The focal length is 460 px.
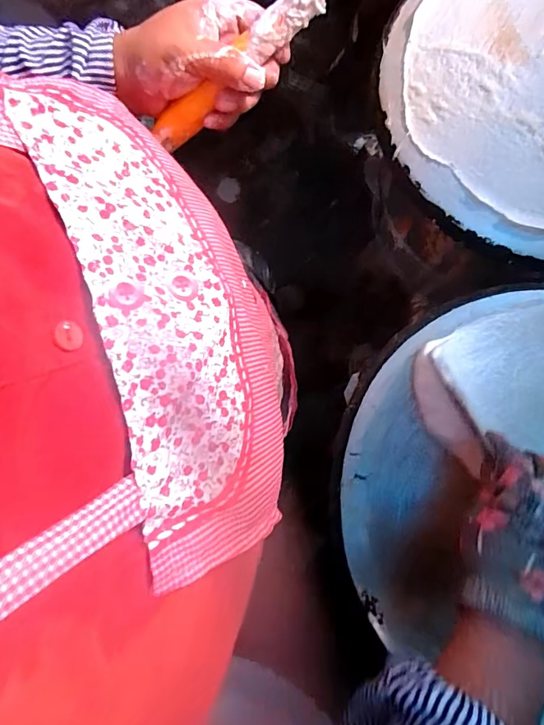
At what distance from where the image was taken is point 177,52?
0.900ft

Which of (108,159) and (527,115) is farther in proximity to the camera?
(527,115)

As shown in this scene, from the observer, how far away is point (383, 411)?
0.426 m

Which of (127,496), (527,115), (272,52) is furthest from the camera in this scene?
(527,115)

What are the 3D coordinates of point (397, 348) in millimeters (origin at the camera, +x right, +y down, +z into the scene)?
(121, -17, 428)

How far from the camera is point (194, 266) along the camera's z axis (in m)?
0.240

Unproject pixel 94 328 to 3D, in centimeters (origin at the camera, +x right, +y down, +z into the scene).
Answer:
(-7.3, -1.7, 20.6)

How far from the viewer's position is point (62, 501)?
185 mm

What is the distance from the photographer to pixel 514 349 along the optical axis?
40.1 cm

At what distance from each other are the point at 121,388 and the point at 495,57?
46.9 centimetres

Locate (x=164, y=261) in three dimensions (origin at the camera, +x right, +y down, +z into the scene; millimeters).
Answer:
(-52, -52, 232)

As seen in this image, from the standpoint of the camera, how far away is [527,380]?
0.396 metres

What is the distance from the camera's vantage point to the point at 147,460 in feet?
0.676

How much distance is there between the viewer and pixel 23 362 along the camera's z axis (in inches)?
7.35

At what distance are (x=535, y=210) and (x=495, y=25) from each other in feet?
0.662

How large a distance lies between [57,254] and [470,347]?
1.133 ft

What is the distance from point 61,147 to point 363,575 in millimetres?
397

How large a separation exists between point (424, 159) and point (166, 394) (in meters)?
0.360

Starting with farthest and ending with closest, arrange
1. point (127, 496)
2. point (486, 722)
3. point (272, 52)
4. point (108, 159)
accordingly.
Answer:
point (272, 52)
point (486, 722)
point (108, 159)
point (127, 496)

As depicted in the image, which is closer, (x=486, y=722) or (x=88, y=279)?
(x=88, y=279)

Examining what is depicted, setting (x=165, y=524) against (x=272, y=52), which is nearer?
(x=165, y=524)

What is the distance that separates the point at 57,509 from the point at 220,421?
76mm

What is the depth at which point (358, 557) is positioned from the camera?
43.1cm
